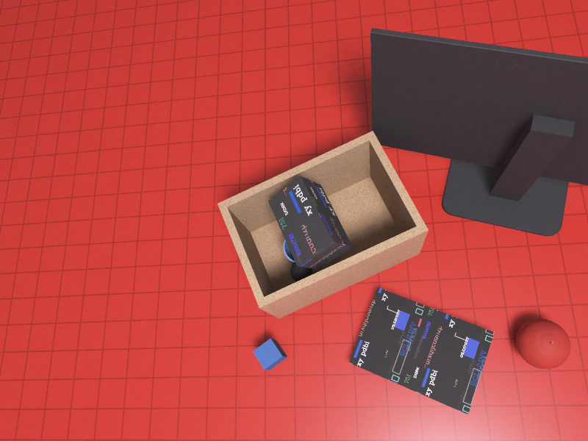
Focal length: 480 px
Please tell me the depth of the book seen at (422, 349) as seen from the camera.

34.1 in.

Is the block seen at (270, 354) at a shallower depth than the monitor seen at (486, 123)?

Nope.

the box seen at (309, 224) further than 20 in from cam

Yep.

